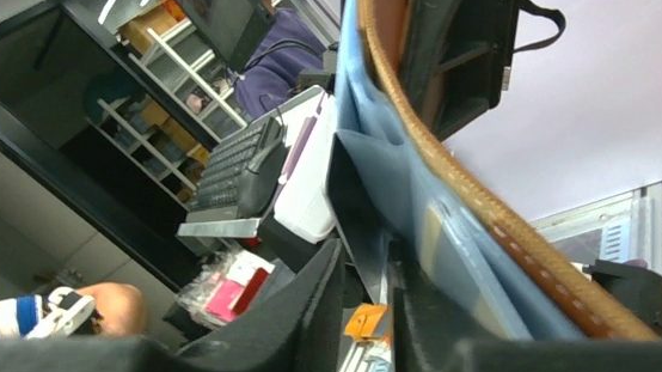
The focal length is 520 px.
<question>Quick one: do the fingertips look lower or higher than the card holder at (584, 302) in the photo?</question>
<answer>In the photo, the fingertips appear higher than the card holder at (584, 302).</answer>
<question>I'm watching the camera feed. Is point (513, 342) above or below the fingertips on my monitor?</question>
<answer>In the photo, point (513, 342) is below the fingertips.</answer>
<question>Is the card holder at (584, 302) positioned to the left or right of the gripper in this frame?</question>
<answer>Right, no doubt.</answer>
